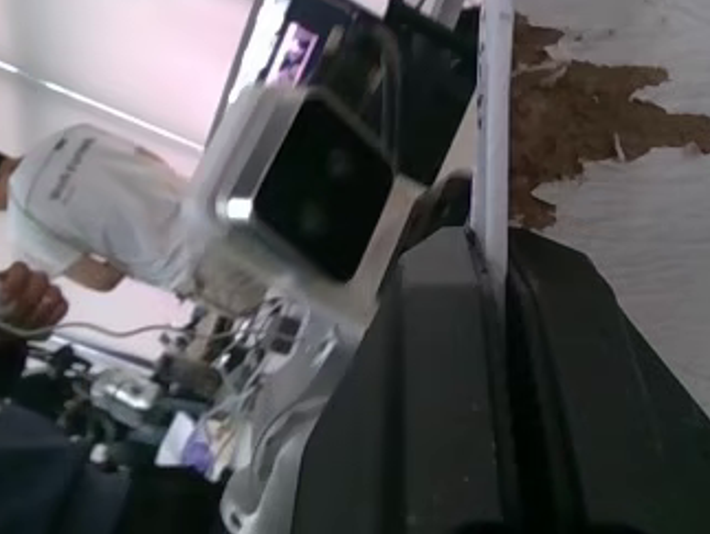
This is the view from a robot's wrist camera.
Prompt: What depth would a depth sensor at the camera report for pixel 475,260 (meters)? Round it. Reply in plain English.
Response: The depth is 0.09 m.

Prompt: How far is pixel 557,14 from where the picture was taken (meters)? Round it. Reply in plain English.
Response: That's 0.12 m.

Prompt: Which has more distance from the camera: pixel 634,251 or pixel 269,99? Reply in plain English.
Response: My answer is pixel 269,99.

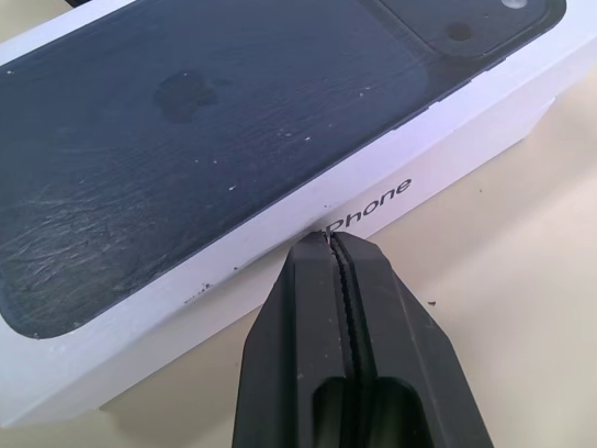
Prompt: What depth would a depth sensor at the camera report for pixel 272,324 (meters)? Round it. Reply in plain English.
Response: The depth is 0.07 m.

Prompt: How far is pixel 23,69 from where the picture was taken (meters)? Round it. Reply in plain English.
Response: That's 0.11 m.

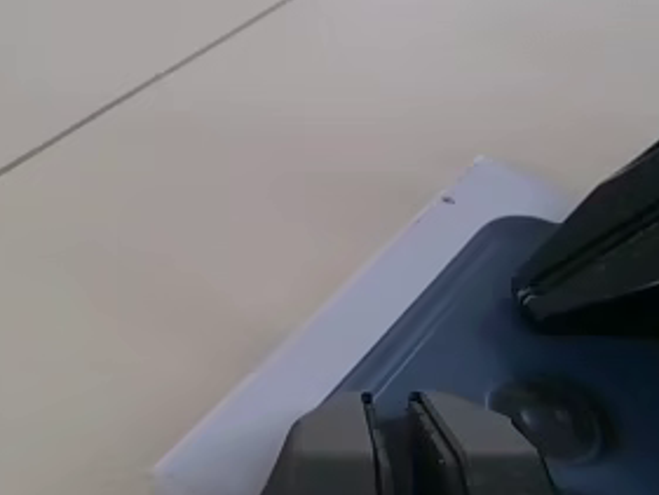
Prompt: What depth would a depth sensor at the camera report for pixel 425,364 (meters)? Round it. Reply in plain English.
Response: The depth is 0.13 m.

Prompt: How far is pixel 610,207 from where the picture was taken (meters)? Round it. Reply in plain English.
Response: That's 0.13 m.

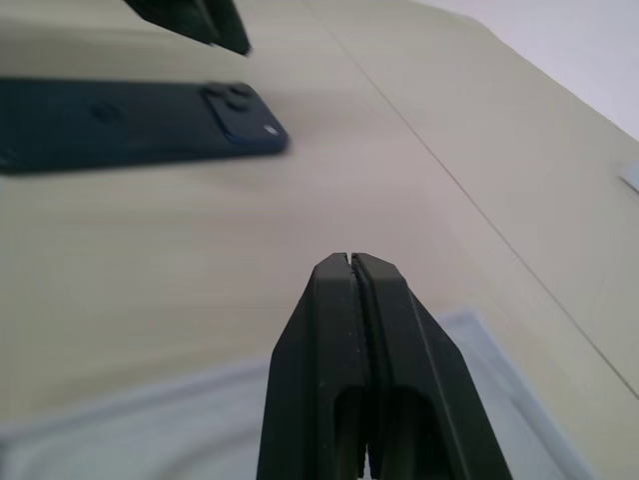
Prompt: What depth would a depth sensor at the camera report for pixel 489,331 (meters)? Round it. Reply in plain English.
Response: The depth is 0.21 m.

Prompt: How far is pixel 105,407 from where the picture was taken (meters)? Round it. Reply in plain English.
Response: That's 0.13 m.

